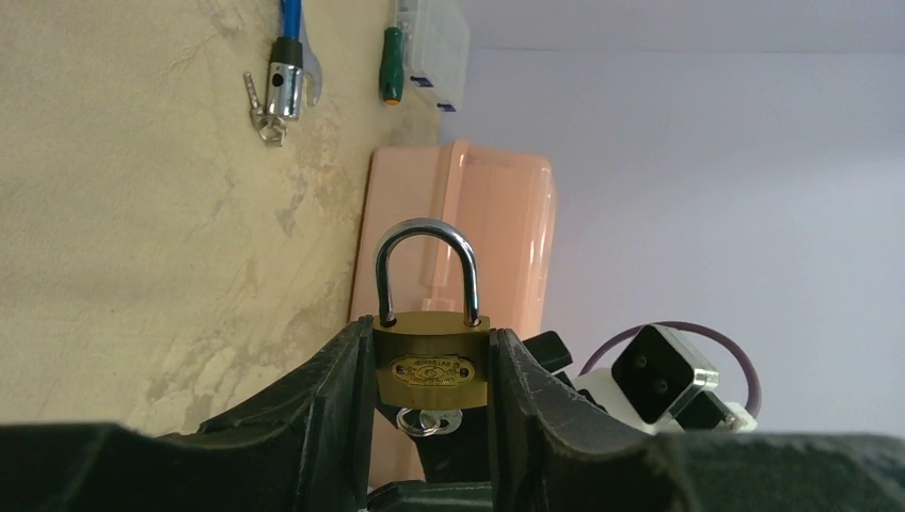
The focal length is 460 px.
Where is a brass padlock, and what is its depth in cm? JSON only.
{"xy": [431, 346], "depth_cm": 13.1}
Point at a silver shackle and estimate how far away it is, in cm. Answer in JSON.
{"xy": [434, 228], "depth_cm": 12.9}
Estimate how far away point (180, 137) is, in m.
0.289
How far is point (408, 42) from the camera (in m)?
0.550
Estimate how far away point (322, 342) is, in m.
0.498
